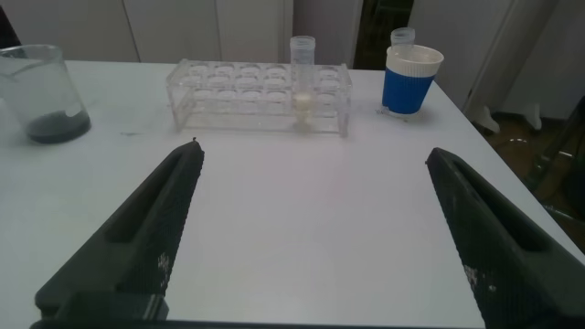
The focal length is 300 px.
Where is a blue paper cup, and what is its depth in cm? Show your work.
Pixel: (411, 72)
Edges: (409, 115), (416, 45)
Span in pixels = sqrt((416 - 409)^2 + (115 - 45)^2) = 70 px
Physical span: about 10.1 cm
Distance = focal length * physical span / span in pixels = 300 * 10.1 / 70 = 43.3 cm
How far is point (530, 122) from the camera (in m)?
1.75
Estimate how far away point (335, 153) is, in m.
0.38
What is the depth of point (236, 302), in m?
0.23
